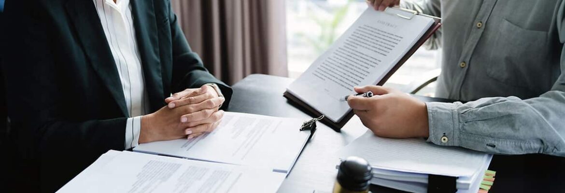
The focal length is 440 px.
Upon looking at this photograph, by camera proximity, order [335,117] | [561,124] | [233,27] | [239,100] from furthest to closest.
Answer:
[233,27] → [239,100] → [335,117] → [561,124]

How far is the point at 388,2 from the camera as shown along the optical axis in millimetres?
1266

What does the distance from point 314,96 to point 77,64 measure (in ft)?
1.96

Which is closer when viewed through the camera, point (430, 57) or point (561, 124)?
point (561, 124)

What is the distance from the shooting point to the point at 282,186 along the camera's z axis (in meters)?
0.81

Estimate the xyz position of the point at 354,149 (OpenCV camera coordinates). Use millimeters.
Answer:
(146, 107, 887)

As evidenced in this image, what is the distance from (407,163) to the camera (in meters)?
0.82

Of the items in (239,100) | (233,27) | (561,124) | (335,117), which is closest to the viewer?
(561,124)

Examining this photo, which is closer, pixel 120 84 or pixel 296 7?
pixel 120 84

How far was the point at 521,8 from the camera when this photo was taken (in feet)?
3.90

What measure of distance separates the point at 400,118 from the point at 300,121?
25cm

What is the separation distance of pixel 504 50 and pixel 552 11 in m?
0.15

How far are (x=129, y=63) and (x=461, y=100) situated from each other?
99 centimetres

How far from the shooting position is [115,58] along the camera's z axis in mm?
1140

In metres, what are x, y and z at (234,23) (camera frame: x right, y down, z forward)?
(-0.26, -0.39, 2.35)

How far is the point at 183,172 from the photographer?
80 centimetres

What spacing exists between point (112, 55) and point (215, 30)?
131 cm

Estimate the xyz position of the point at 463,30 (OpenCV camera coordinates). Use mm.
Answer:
(560, -204, 1355)

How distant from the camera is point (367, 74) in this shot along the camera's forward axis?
44.0 inches

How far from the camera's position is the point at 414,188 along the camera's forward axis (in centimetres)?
79

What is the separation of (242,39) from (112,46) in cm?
130

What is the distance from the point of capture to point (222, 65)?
2.52 metres

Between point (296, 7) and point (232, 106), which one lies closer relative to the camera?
point (232, 106)
